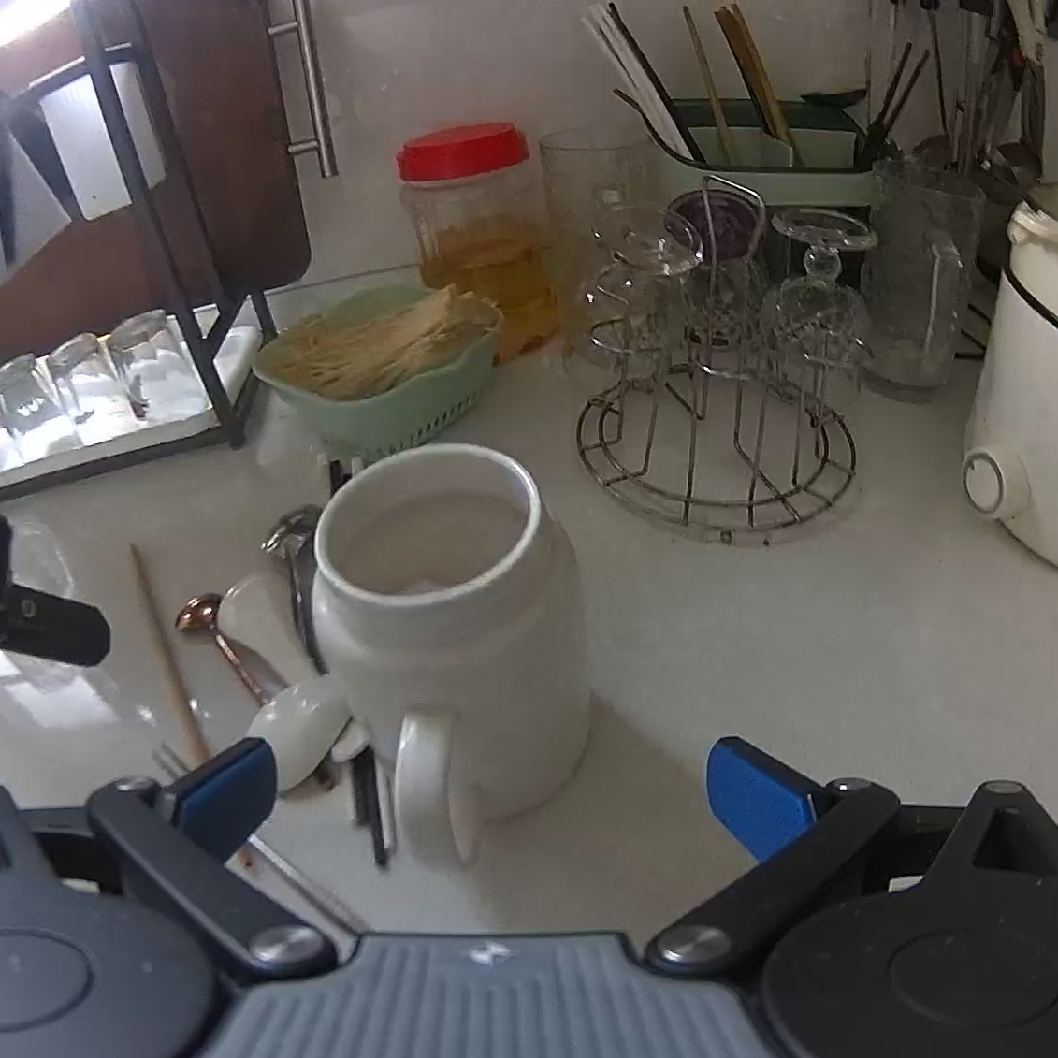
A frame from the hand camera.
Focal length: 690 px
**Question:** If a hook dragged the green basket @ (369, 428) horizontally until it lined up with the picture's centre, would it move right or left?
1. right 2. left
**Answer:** 1. right

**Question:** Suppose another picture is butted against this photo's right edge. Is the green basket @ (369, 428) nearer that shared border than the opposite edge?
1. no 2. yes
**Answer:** 1. no

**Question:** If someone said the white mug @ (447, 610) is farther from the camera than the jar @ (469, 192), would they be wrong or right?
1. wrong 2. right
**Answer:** 1. wrong

